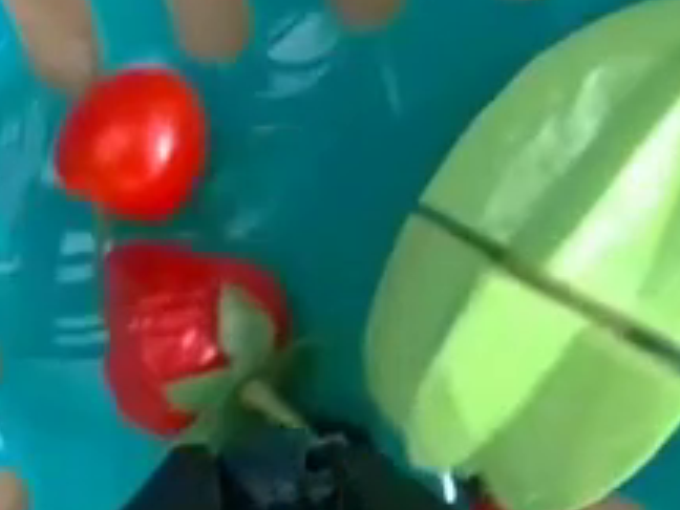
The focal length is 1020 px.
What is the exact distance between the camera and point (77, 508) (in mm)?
187

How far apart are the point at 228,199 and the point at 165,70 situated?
27 millimetres

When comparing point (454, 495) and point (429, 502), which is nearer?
point (429, 502)

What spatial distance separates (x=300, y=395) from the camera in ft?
0.591

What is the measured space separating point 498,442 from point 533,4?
7.6cm

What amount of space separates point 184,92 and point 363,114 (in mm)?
34

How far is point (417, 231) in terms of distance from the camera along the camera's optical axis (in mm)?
155

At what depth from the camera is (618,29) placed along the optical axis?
15.2 centimetres

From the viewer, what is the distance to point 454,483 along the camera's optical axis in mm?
154

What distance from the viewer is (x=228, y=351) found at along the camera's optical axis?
158 millimetres

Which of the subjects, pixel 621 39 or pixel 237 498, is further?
pixel 621 39

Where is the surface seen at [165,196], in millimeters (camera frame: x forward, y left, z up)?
(162, 28, 9)

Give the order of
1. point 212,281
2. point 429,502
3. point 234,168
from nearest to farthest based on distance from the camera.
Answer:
point 429,502, point 212,281, point 234,168

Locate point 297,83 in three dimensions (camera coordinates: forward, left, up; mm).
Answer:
(180, 8, 30)

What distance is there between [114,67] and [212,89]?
18mm

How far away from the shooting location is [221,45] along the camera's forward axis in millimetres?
179

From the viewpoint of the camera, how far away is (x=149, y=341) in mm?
160

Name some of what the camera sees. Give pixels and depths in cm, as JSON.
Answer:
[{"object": "small red ball", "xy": [130, 136], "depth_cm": 15.6}, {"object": "red berry", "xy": [174, 332], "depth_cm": 15.9}, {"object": "green stem", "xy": [253, 401], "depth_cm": 16.2}]
